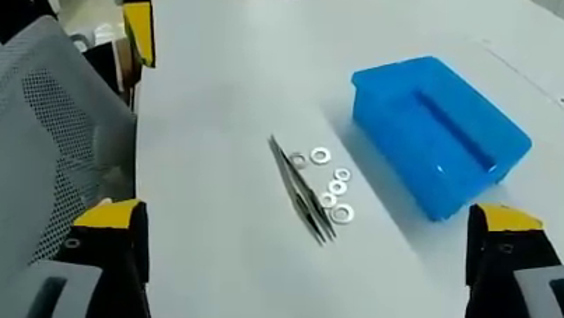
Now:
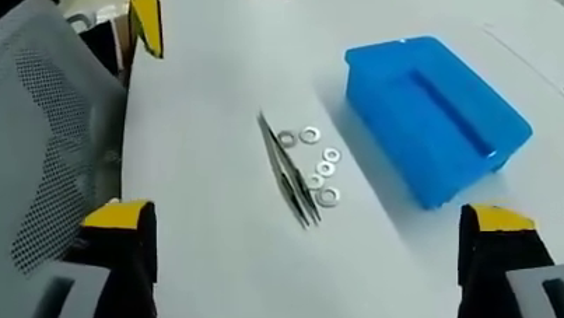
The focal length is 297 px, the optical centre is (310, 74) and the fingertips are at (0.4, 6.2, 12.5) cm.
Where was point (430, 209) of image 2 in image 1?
[438, 221]
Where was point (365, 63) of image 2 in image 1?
[371, 85]
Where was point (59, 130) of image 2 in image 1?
[67, 152]
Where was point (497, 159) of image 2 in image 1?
[499, 171]
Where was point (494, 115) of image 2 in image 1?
[495, 130]
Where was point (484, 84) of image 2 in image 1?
[486, 101]
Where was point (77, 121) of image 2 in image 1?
[83, 141]
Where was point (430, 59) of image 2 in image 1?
[432, 79]
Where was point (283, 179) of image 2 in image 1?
[297, 199]
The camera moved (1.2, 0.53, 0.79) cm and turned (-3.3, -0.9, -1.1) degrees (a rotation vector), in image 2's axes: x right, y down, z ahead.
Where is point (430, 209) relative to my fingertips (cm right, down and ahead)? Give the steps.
Match in image 1: (438, 221)
Lens distortion: too large to triangulate
Estimated depth ≈ 20.9 cm
Right of the camera ≈ 9.7 cm
Down from the camera ≈ 10.9 cm
Offset = (right, down, depth) - fingertips = (9.7, 10.9, 20.9) - (0.4, 6.2, 12.5) = (9.3, 4.7, 8.4) cm
Is that point where the fingertips would close? no
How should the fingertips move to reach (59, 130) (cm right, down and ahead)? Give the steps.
Match in image 1: (67, 152)
Lens distortion: too large to triangulate
Estimated depth ≈ 19.9 cm
Right of the camera ≈ -23.5 cm
Down from the camera ≈ 5.3 cm
Offset = (right, down, depth) - fingertips = (-23.5, 5.3, 19.9) - (0.4, 6.2, 12.5) = (-23.9, -0.9, 7.4) cm
Is that point where the fingertips would close? no
